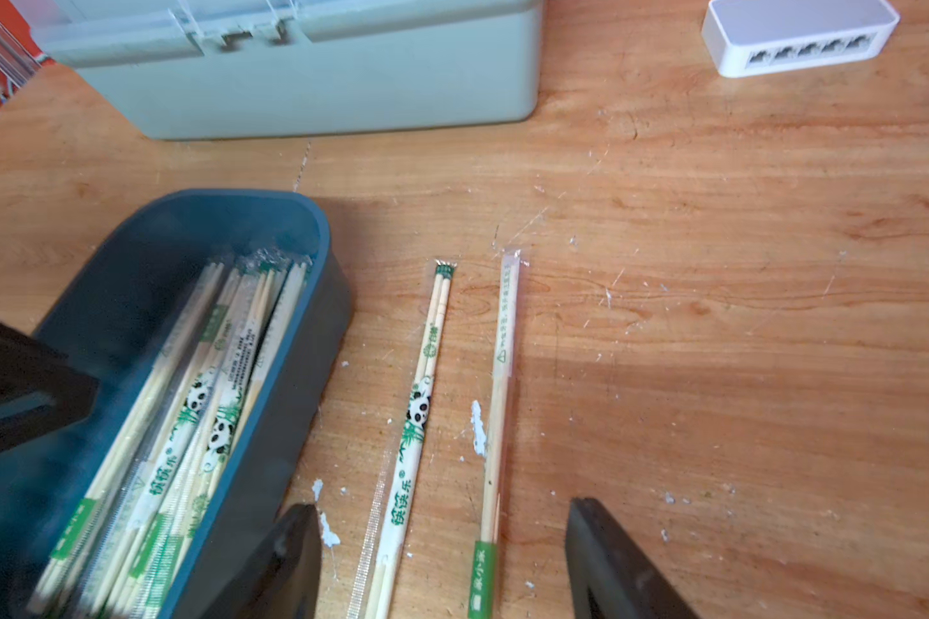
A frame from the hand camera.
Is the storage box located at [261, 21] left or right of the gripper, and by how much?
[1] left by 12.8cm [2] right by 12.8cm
1
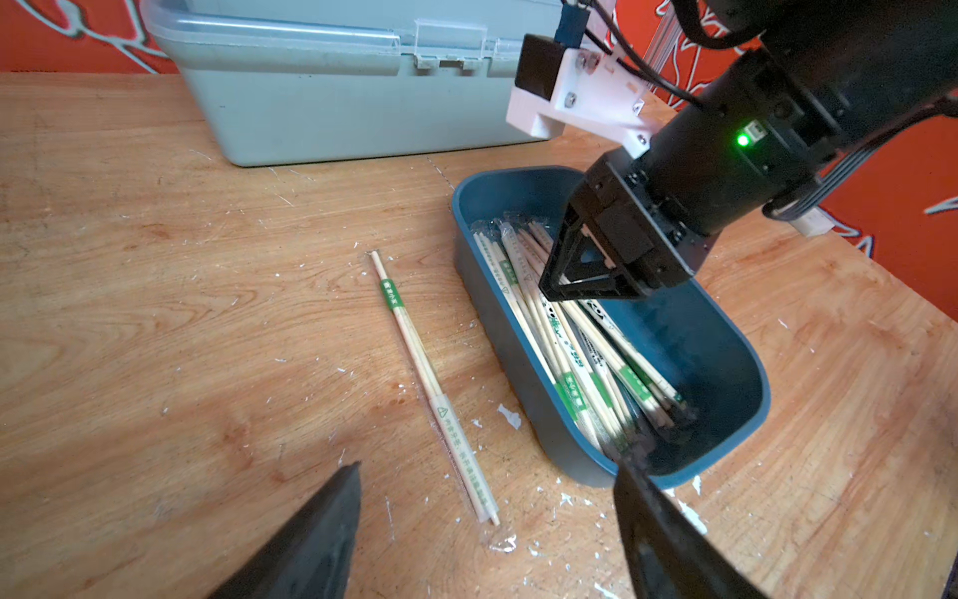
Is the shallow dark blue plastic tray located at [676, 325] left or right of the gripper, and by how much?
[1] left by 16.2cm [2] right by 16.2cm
2
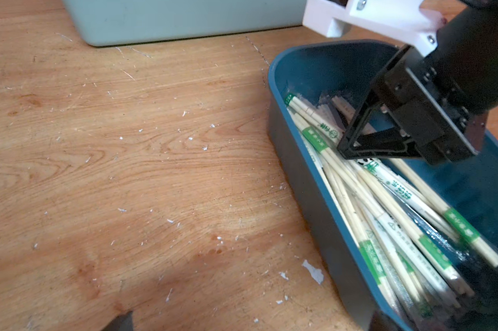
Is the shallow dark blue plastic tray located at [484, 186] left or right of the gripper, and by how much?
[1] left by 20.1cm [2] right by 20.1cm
2
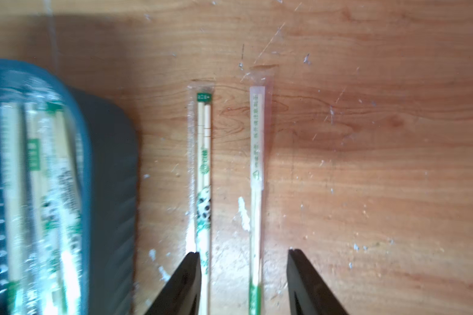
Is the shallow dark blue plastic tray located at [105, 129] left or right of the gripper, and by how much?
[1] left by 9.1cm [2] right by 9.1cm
1
